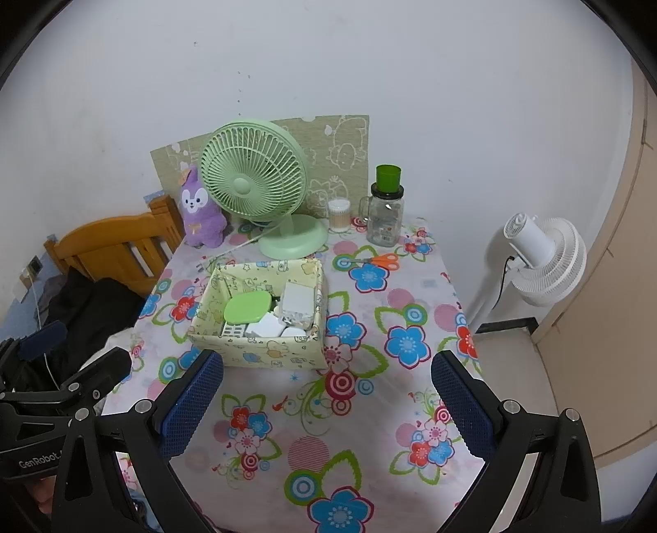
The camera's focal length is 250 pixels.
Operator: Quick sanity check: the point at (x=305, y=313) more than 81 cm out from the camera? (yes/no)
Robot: no
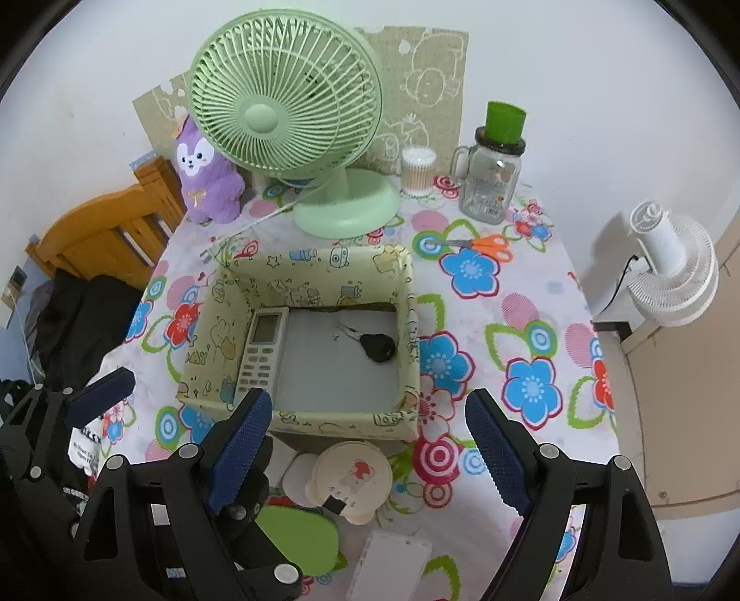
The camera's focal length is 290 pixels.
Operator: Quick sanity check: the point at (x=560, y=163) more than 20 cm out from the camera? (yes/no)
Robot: yes
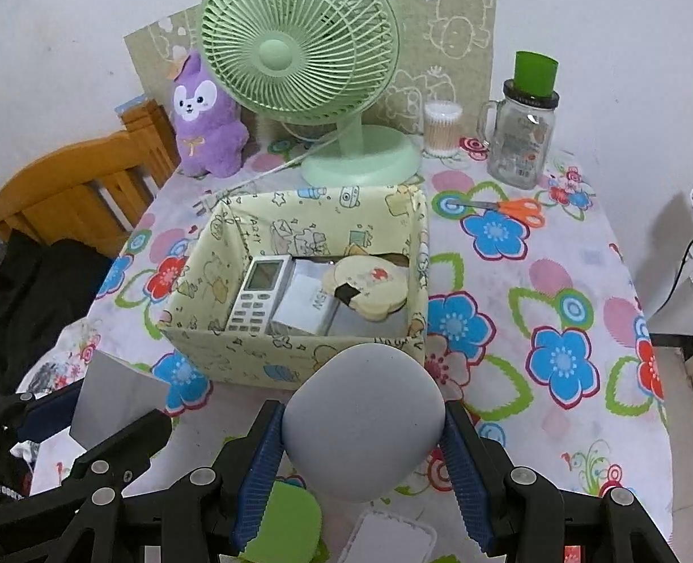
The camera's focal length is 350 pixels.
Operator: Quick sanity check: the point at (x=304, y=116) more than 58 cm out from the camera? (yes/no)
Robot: no
